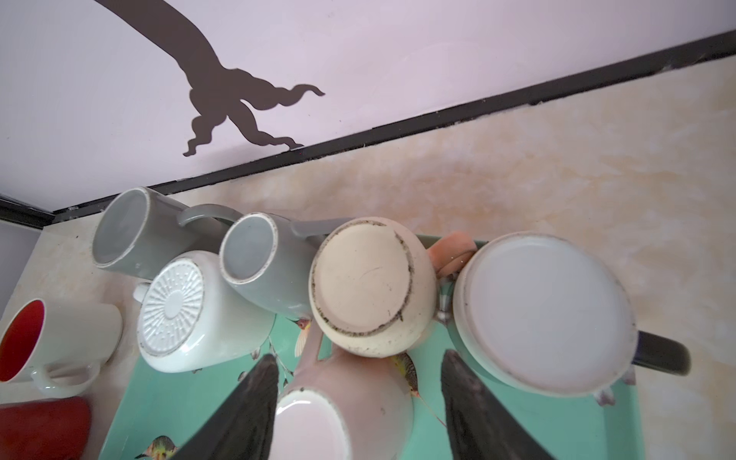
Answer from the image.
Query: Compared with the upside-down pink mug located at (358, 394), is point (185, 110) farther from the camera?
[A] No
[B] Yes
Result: B
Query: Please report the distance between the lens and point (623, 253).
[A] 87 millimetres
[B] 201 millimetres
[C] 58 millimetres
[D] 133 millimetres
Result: B
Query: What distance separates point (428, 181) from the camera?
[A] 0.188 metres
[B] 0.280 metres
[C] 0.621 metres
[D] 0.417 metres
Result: B
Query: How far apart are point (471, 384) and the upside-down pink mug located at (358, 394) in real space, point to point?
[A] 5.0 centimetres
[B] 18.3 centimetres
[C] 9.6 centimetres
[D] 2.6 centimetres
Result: C
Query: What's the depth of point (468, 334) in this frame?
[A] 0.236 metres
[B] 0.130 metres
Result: B
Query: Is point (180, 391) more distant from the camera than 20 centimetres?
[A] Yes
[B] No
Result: A
